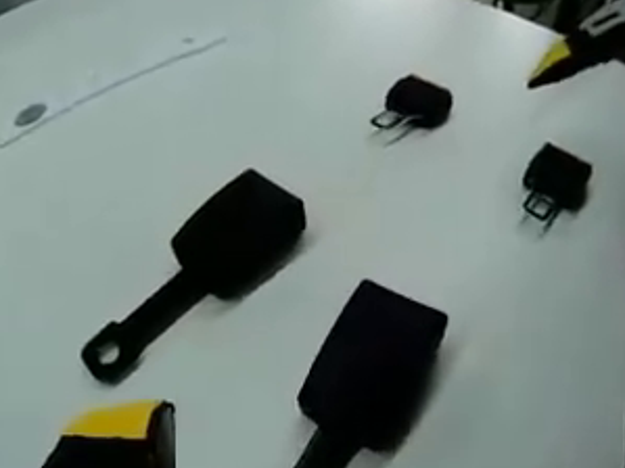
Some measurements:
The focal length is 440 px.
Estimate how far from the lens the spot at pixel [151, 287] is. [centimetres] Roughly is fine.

25

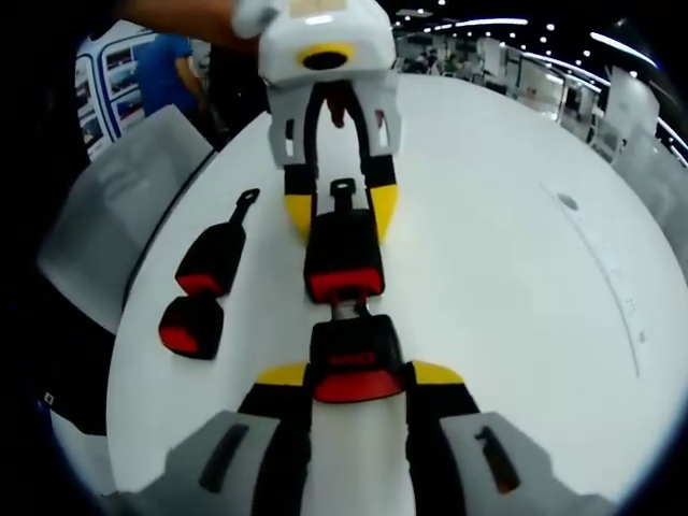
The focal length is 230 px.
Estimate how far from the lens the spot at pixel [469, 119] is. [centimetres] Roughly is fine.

39

